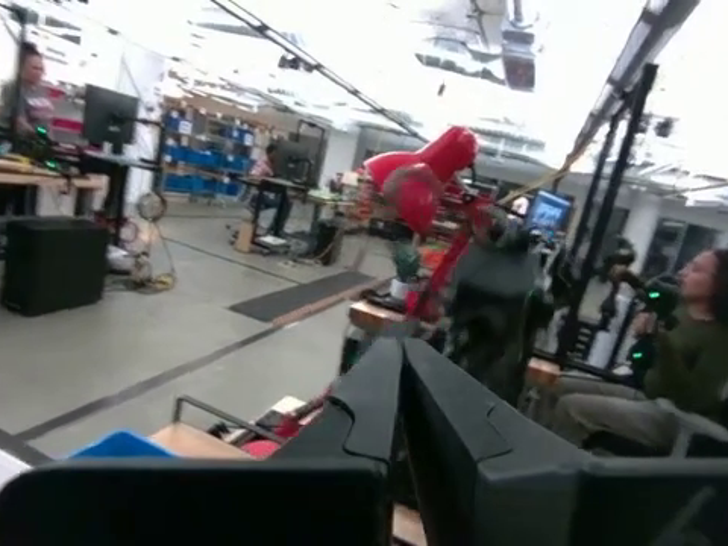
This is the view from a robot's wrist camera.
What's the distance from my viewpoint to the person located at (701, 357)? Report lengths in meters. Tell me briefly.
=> Depth: 1.71 meters.
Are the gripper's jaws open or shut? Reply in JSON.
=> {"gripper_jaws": "shut"}
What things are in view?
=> people, desks, monitors, a red lamp, a plant, blue bins, a gripper
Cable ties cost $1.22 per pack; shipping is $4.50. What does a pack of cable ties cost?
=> $1.22
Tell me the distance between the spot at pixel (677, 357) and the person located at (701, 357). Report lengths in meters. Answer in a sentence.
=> It's about 0.07 meters.
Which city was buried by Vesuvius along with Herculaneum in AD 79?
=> Pompeii was buried by the eruption of Vesuvius in AD 79.
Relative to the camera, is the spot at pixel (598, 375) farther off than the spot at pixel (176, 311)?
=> no
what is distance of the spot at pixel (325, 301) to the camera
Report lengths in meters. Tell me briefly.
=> Estimated at 4.88 meters.
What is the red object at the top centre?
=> a desk lamp
